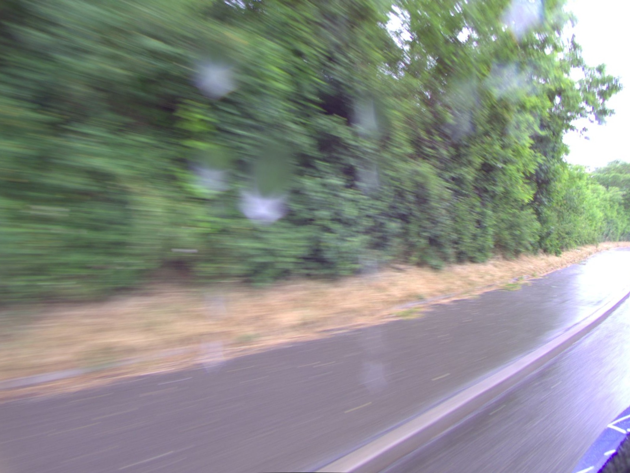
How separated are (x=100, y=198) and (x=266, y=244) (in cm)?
213

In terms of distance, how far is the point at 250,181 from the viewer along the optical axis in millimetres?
5770

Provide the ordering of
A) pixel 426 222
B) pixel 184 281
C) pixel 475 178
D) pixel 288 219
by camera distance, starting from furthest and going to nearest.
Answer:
1. pixel 475 178
2. pixel 426 222
3. pixel 288 219
4. pixel 184 281

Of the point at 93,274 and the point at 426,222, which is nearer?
the point at 93,274

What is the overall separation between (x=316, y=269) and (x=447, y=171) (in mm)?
4460

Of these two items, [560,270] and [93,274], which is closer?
[93,274]

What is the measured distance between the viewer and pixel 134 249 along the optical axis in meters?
4.57

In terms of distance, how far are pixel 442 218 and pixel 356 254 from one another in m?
2.79

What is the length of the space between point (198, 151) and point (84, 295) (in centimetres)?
218

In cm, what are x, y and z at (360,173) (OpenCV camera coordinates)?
(84, -112, 722)

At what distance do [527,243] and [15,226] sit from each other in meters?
14.4

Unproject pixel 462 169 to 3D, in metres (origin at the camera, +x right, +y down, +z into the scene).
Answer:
(3.33, -1.45, 8.89)

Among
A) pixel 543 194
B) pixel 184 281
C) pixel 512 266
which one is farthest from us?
pixel 543 194

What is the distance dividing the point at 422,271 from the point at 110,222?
20.7 feet

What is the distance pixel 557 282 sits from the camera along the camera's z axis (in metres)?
10.8

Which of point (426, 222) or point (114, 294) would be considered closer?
point (114, 294)

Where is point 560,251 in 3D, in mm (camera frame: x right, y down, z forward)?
(10942, 655, 17697)

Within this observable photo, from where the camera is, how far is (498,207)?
40.3 ft

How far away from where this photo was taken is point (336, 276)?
683 cm

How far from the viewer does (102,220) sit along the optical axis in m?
4.32

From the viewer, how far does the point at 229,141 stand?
5.16 m

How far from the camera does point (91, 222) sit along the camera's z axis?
4.32 meters

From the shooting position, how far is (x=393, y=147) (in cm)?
866
